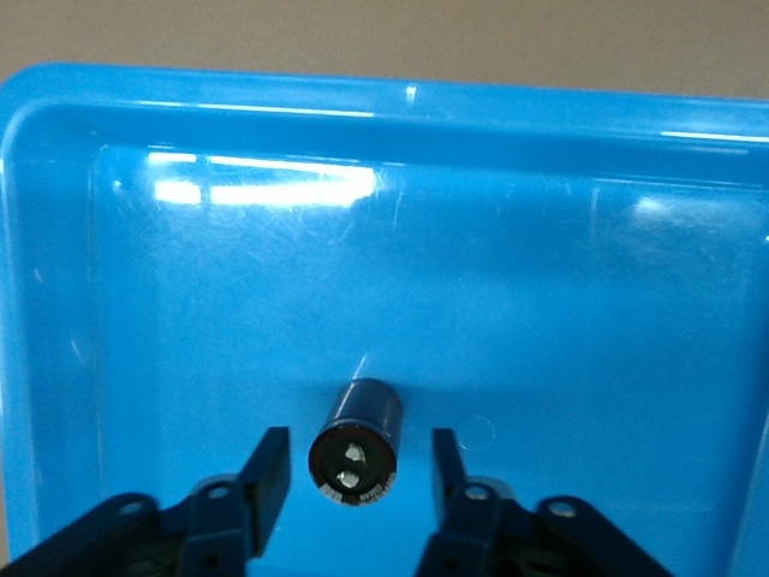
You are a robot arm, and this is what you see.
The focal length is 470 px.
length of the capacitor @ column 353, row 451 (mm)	50
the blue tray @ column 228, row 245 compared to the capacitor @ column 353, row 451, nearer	capacitor
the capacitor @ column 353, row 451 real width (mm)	28
